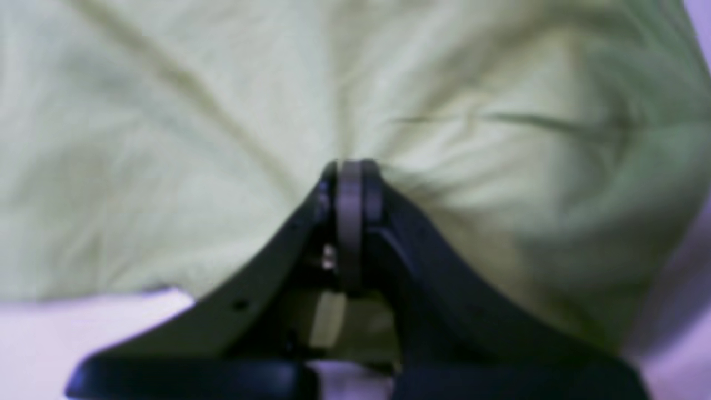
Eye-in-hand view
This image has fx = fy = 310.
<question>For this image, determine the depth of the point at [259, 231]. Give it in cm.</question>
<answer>Estimated at 12.5 centimeters.</answer>
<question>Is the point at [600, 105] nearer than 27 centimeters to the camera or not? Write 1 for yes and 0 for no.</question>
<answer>1</answer>
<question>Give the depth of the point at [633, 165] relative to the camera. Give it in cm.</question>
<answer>That's 10.8 centimeters.</answer>
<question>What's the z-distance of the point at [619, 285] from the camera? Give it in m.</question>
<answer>Close to 0.110 meters.</answer>
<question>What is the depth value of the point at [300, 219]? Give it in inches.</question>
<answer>3.4 inches or so.</answer>
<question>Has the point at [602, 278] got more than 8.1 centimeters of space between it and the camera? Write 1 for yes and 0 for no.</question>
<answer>1</answer>
